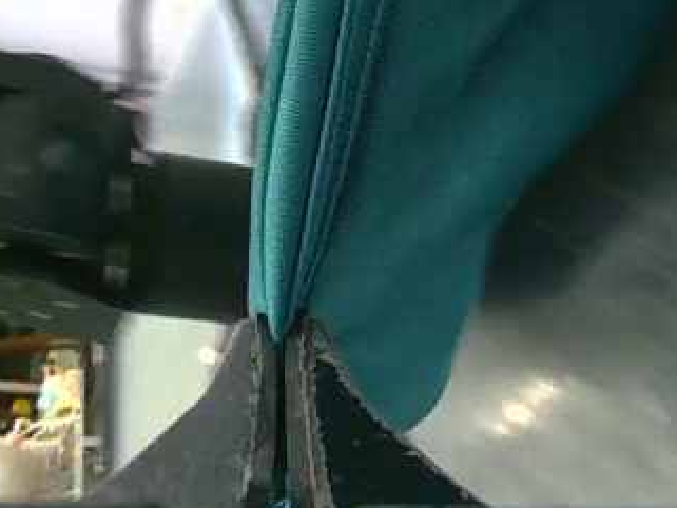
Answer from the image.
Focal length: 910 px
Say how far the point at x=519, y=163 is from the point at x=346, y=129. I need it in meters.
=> 0.042 m
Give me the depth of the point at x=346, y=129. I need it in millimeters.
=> 158 mm
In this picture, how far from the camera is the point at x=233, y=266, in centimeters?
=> 32.5 cm
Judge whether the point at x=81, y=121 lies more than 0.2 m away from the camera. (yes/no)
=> Yes
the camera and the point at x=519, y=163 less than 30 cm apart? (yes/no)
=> Yes
